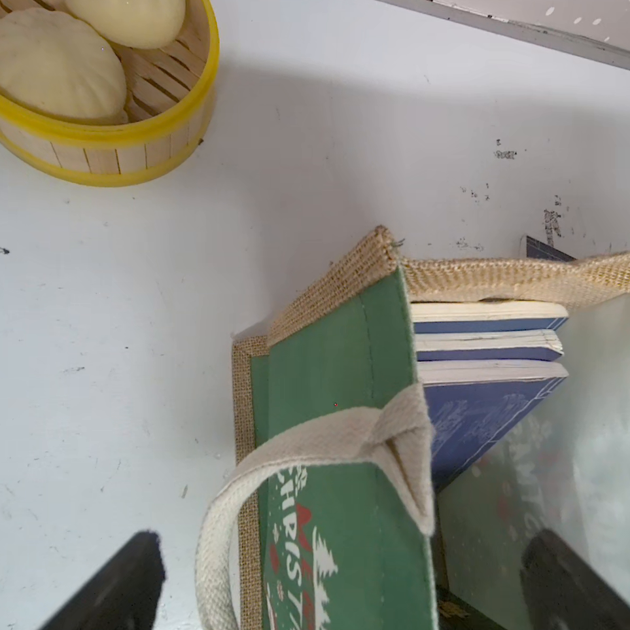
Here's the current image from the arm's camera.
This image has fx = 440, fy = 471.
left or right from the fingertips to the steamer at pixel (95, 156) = left
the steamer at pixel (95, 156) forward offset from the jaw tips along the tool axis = 9.1 inches
